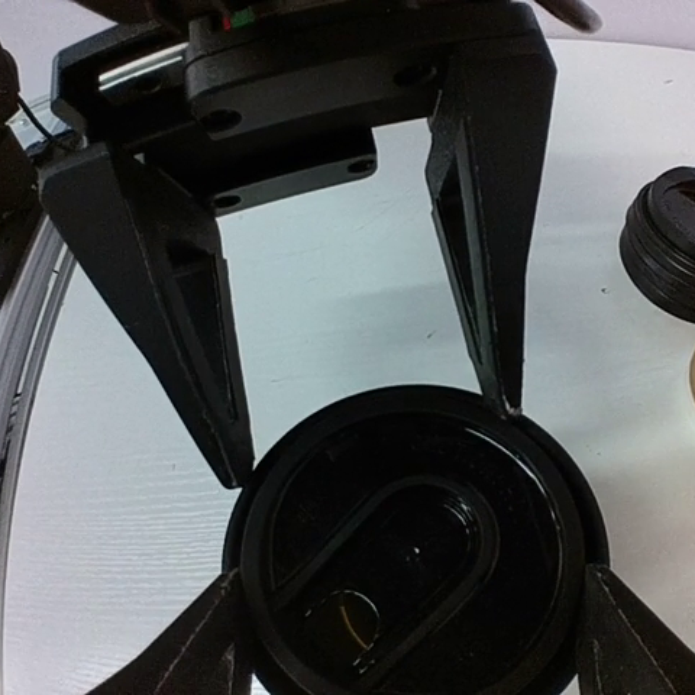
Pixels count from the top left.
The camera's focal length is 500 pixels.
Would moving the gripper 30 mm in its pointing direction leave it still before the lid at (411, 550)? no
